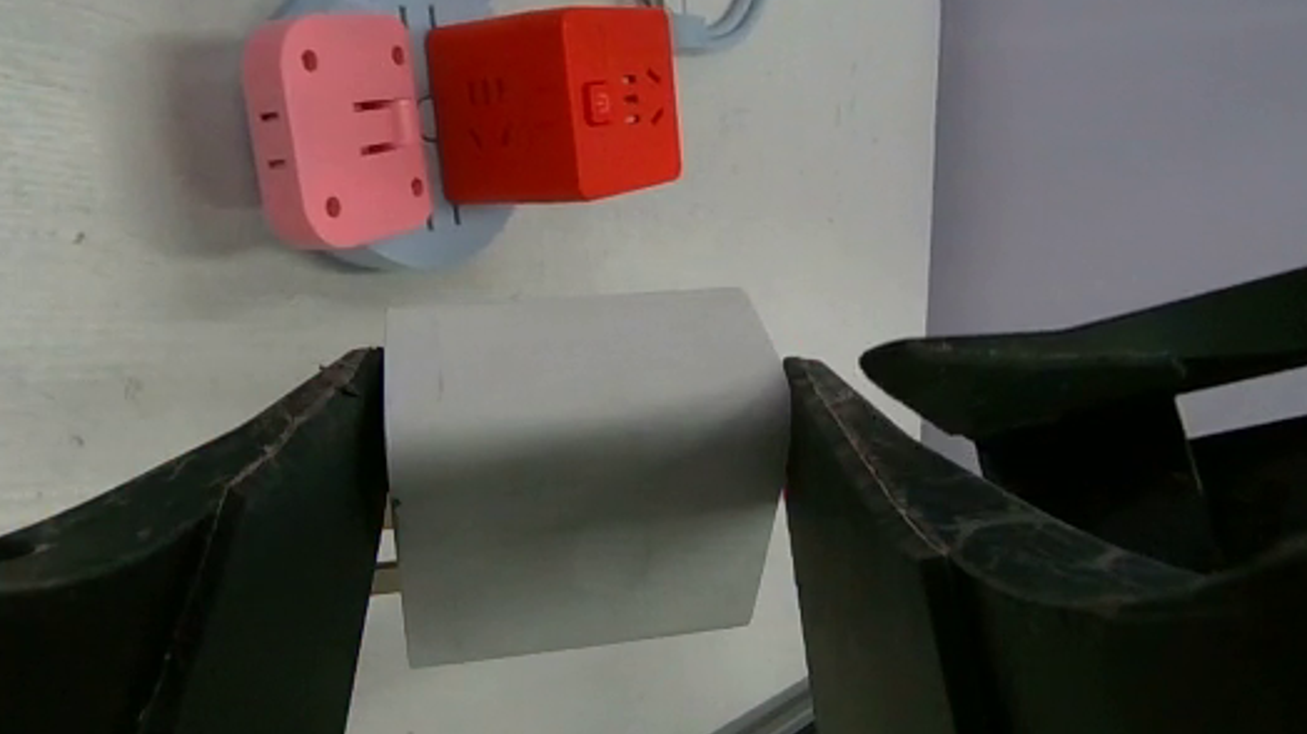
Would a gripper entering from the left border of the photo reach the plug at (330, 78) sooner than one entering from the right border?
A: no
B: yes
B: yes
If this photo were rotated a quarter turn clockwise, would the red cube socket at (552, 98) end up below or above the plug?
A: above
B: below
B: below
